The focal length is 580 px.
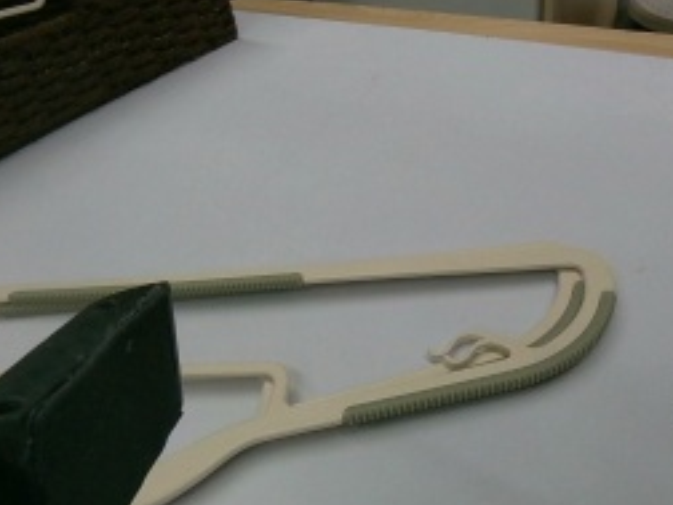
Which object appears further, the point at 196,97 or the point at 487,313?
the point at 196,97

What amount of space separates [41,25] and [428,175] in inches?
11.88

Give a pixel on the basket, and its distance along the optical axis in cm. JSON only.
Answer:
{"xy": [17, 70], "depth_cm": 42.6}

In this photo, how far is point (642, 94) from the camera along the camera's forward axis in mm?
356

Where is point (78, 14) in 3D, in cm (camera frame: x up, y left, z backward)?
(17.5, 18.9, -44.7)

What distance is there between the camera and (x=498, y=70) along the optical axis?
417 mm

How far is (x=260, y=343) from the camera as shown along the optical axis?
253mm

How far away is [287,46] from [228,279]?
0.315 meters

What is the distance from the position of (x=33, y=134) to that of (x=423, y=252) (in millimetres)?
324

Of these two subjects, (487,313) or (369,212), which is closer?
(487,313)

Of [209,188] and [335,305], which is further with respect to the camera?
[209,188]

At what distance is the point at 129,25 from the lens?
479 millimetres

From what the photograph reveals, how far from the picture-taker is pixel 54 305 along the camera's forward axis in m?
0.292

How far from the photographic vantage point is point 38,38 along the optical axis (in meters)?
0.430

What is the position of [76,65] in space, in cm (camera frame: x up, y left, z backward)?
(14.1, 19.5, -45.7)

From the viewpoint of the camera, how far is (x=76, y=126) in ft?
1.523

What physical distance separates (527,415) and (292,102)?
30.4 centimetres

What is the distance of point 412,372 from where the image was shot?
0.735 feet

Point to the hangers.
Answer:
[458,271]
